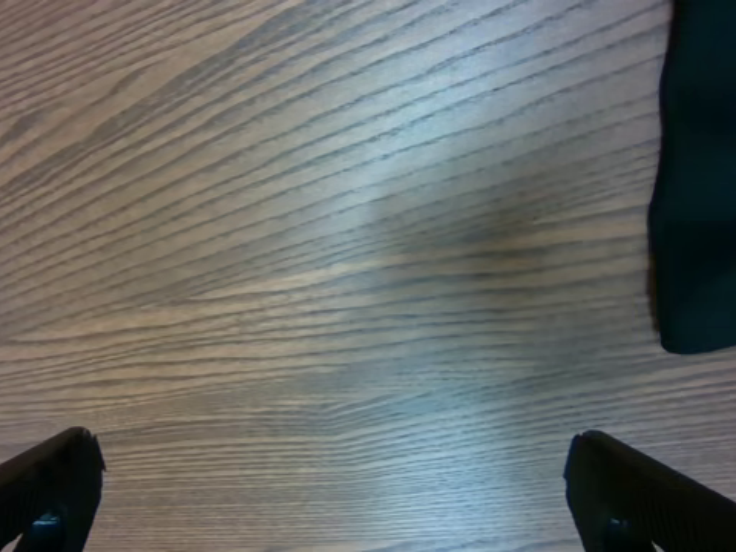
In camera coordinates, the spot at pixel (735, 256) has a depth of 207 mm.
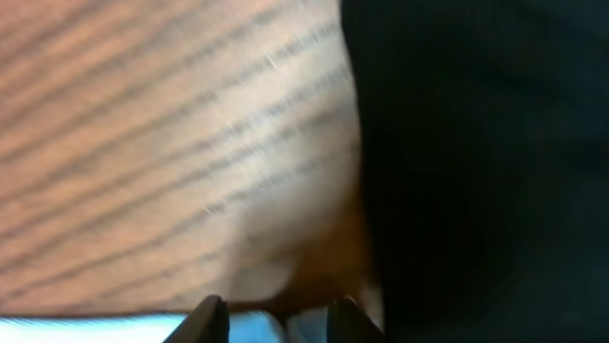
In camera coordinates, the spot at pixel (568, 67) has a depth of 100 mm.
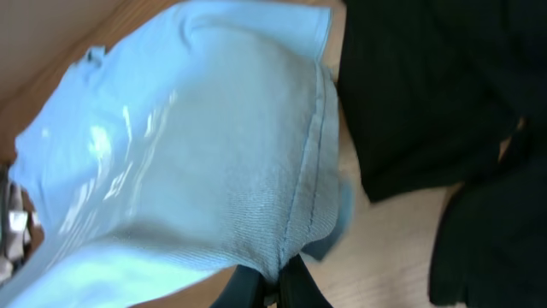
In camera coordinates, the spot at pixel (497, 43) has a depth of 301 mm.
